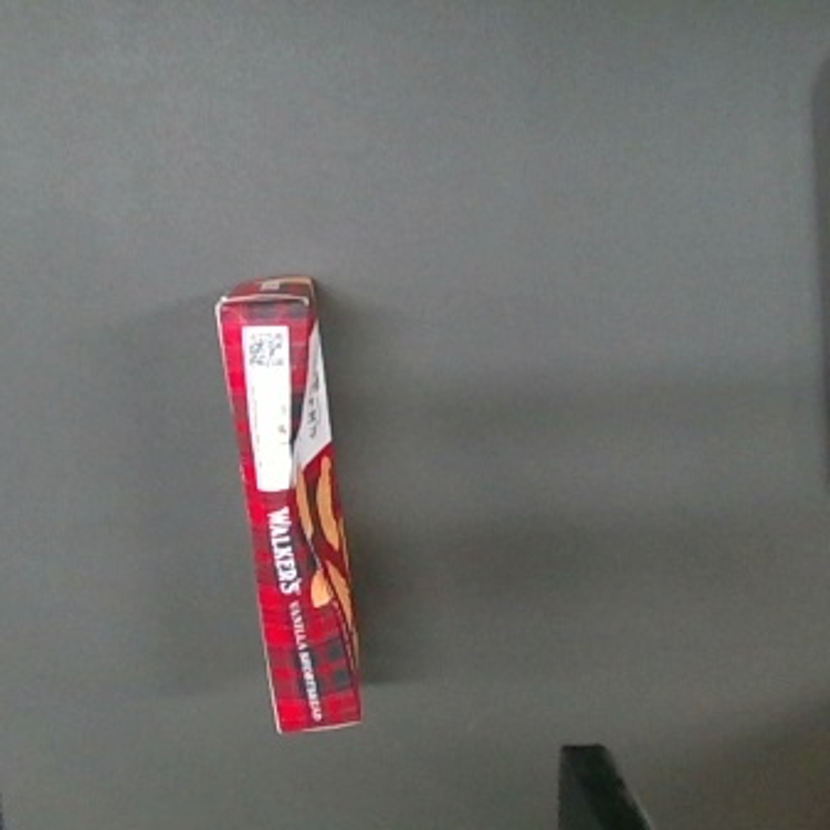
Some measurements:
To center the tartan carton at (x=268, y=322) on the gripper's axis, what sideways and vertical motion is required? 1.8 centimeters to the left; 6.4 centimeters up.
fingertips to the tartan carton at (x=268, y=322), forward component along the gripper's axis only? ~25.4 centimeters.
